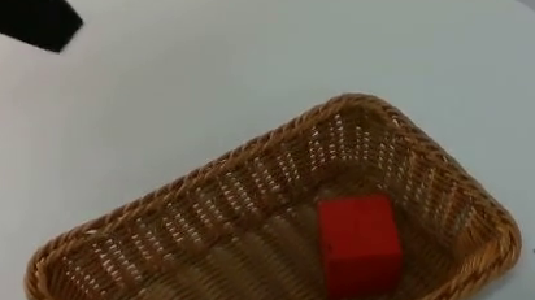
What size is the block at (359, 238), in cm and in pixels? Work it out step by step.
True size ≈ 7.0 cm
Endpoints: (354, 197), (367, 295)
Apparent size = √((367 - 354)² + (295 - 197)²) = 99 px
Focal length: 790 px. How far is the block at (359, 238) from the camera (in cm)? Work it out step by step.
Distance from the camera = focal length × true size / apparent size = 790 × 7.0 / 99 = 55.9 cm
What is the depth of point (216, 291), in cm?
56.6
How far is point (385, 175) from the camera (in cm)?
62.4
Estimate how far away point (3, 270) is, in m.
0.59
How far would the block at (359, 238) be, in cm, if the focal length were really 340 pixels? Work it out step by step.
Distance from the camera = focal length × true size / apparent size = 340 × 7.0 / 99 = 24.0 cm
